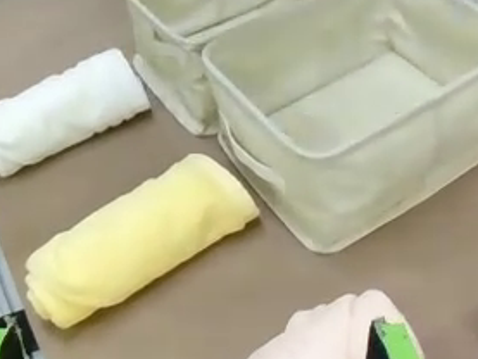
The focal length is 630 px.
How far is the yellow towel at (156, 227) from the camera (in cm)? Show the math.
Physical span ≈ 22.9 cm
Endpoints: (31, 304), (236, 179)
Span in pixels = √((236 − 31)² + (304 − 179)²) = 240 px
Depth = focal length × physical span ÷ span in pixels = 630 × 22.9 ÷ 240 = 60.1 cm
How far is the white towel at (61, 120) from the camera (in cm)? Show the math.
Physical span ≈ 8.7 cm
Endpoints: (43, 82), (74, 146)
Span in pixels = √((74 − 43)² + (146 − 82)²) = 71 px
Depth = focal length × physical span ÷ span in pixels = 630 × 8.7 ÷ 71 = 77.2 cm
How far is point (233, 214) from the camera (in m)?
0.60
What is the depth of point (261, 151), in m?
0.59
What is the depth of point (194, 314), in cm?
57.9
